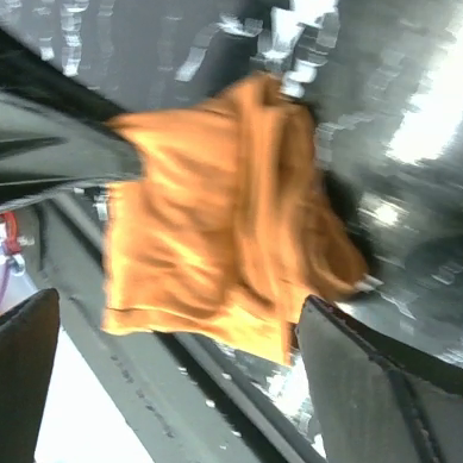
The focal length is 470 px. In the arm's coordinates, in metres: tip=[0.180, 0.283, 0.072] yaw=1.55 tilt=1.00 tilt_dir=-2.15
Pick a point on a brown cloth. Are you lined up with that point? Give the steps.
Brown cloth: pixel (227, 233)
Where the gripper would land, going straight down: (264, 267)
Error right in the image ~ -0.017 m
Error up in the image ~ 0.009 m
Image right, in the arm's axes = (cos(yaw), sin(yaw)) = (cos(1.55), sin(1.55)) = (0.021, 1.000)
Image up, in the arm's axes = (-sin(yaw), cos(yaw)) = (-1.000, 0.021)
Move = error right * image right + error up * image up = -0.017 * (0.021, 1.000) + 0.009 * (-1.000, 0.021) = (-0.009, -0.017) m
New position = tip + move = (0.180, 0.283) + (-0.009, -0.017) = (0.171, 0.266) m
Length of the move = sqrt((-0.009)**2 + (-0.017)**2) = 0.019 m
Lined up (within 0.02 m)? 0.019 < 0.02, so yes
